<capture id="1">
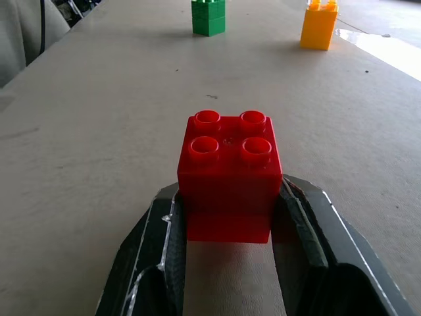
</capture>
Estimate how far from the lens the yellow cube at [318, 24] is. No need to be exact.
about 0.25 m
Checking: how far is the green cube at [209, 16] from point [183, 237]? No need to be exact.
about 0.28 m
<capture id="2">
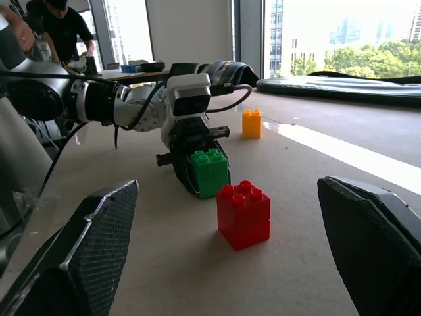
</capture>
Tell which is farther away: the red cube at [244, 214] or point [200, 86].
point [200, 86]
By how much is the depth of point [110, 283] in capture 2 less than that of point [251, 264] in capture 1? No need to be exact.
0.02 m
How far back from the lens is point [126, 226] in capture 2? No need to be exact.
about 0.09 m
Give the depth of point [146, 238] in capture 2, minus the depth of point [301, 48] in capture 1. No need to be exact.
-0.05 m
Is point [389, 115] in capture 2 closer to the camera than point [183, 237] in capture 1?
nope
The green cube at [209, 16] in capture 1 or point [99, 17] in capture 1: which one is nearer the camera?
the green cube at [209, 16] in capture 1
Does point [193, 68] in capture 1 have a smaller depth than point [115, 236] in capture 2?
nope
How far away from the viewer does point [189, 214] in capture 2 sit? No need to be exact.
about 0.24 m
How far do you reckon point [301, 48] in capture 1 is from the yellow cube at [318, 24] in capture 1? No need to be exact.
about 0.03 m
